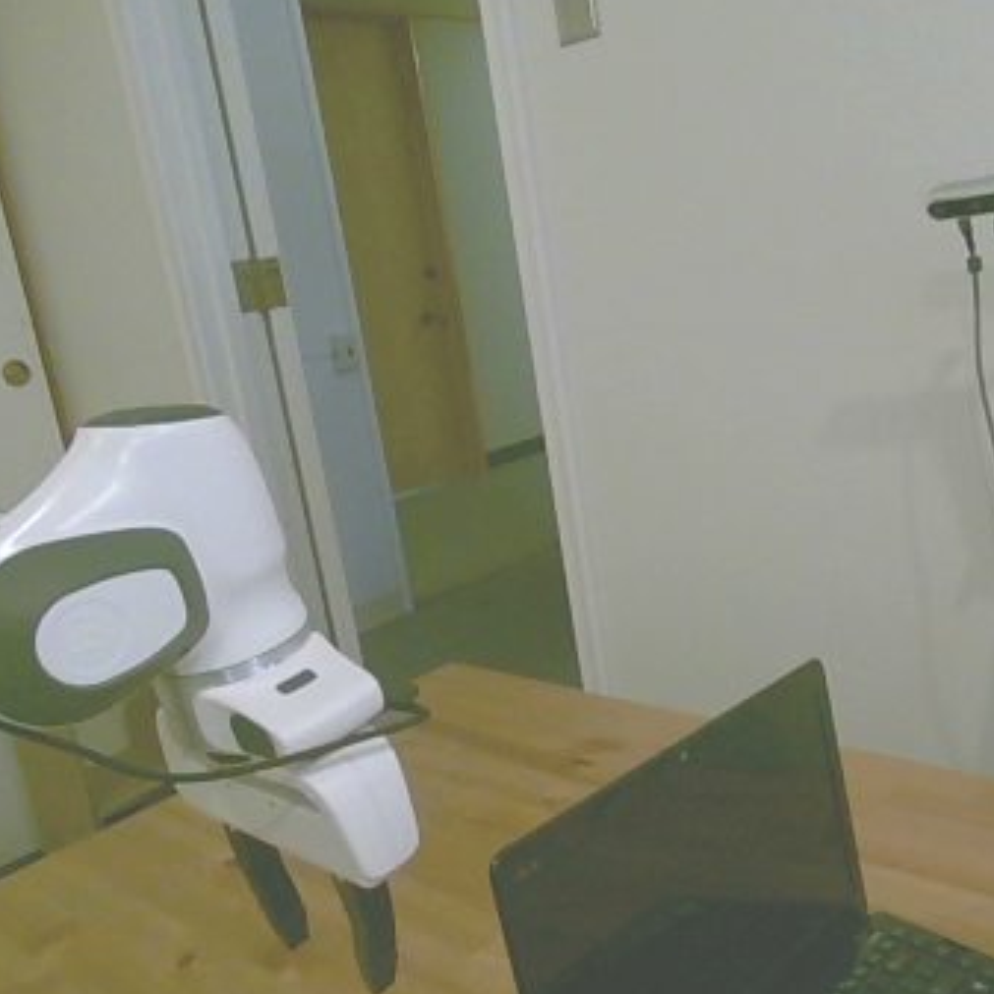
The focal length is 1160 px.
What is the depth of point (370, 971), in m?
0.66
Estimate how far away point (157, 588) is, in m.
0.54
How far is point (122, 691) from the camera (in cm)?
53.3
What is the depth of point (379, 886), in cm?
64.9
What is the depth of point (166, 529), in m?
0.55
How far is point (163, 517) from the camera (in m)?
0.56
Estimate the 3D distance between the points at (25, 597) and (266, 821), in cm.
20.8
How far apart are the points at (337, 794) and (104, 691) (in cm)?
12.2
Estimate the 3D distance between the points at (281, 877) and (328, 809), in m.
0.17
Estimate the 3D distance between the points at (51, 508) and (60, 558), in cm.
3.4
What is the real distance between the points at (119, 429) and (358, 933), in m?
0.30
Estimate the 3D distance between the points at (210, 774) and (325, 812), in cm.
11.6
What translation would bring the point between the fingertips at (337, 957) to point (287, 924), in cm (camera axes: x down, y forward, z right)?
-1.3, 1.8, -3.6
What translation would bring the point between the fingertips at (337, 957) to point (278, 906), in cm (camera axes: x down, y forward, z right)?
-2.6, 1.3, -4.0
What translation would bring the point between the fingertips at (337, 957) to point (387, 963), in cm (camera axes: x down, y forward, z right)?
-0.9, -3.3, 3.7
